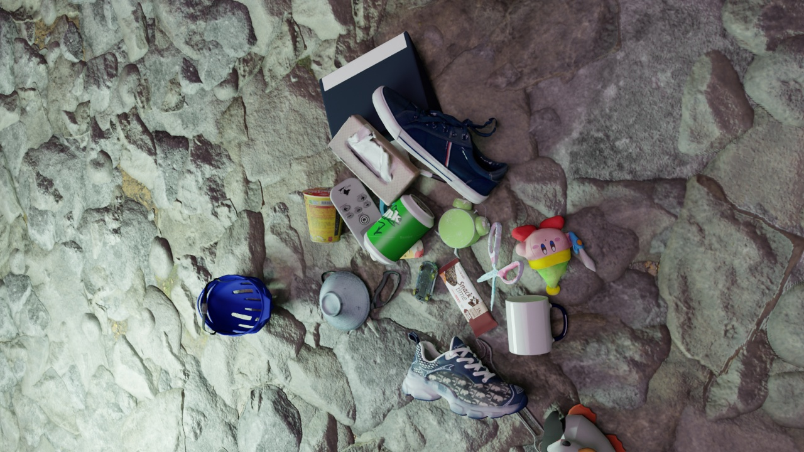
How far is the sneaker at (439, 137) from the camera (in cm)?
107.4
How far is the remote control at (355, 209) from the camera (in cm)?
122.8
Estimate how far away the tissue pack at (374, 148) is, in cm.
115.4
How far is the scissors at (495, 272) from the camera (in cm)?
108.9
